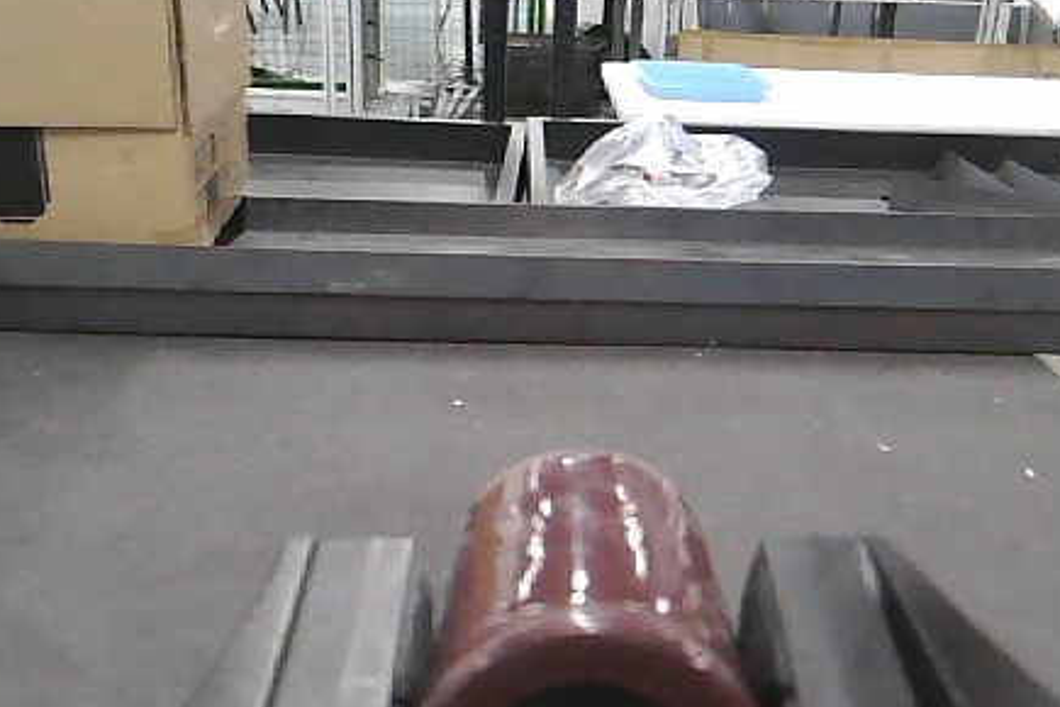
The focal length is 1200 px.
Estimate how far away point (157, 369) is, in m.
0.898
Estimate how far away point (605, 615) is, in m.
0.095
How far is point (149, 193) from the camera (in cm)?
95.2
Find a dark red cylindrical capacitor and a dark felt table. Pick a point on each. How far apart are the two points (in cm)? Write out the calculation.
Dark red cylindrical capacitor: pixel (586, 627), depth ≈ 9.3 cm
Dark felt table: pixel (98, 508), depth ≈ 71.6 cm
Gap in the image plane ≈ 30.1 cm
Depth gap = 71.6 - 9.3 = 62.3 cm
Total distance = sqrt(gap in the image plane^2 + depth gap^2) = sqrt(30.1^2 + 62.3^2) = 69.2 cm
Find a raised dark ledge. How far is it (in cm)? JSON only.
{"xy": [586, 276], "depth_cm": 94.4}
